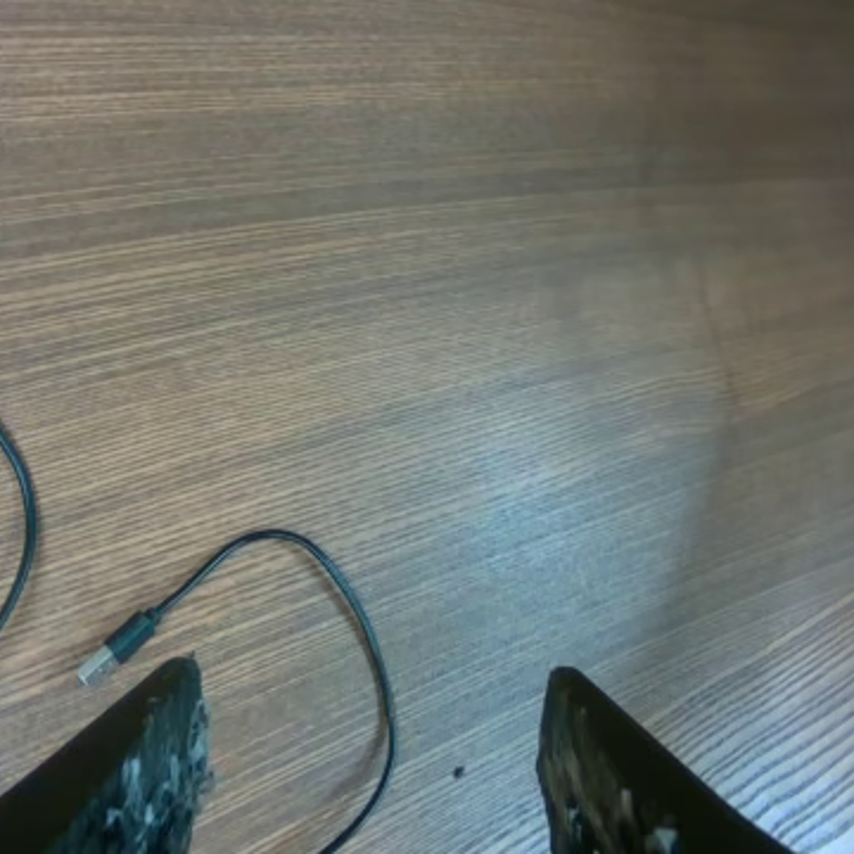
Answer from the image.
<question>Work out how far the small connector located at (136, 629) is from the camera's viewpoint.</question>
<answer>26.9 cm</answer>
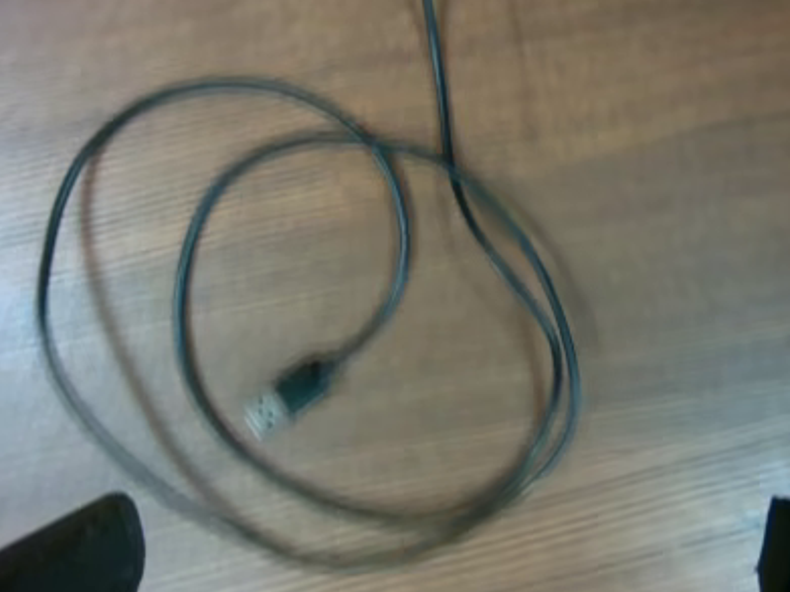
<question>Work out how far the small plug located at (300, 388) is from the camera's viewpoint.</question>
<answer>24.4 cm</answer>
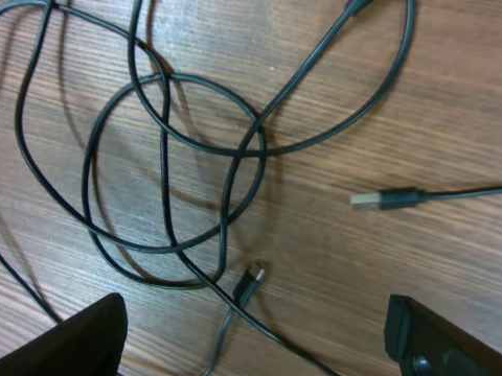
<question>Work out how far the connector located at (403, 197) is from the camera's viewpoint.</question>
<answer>15.5 cm</answer>
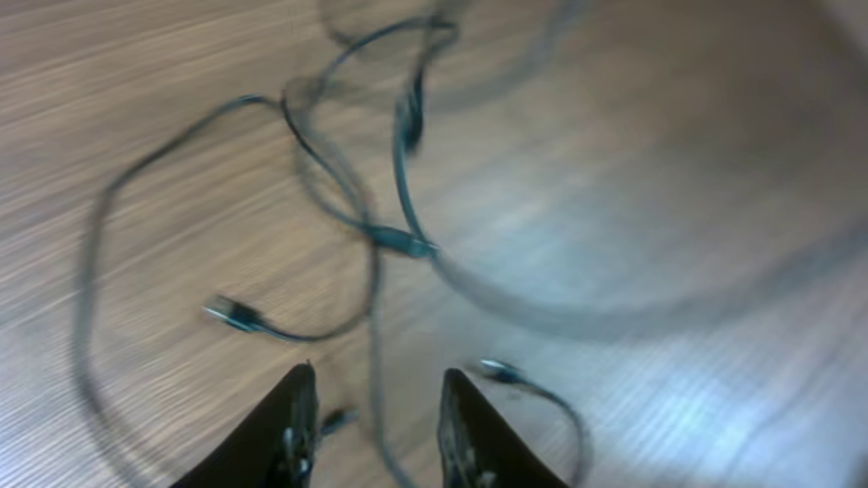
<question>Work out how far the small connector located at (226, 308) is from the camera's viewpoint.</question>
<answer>29.5 cm</answer>
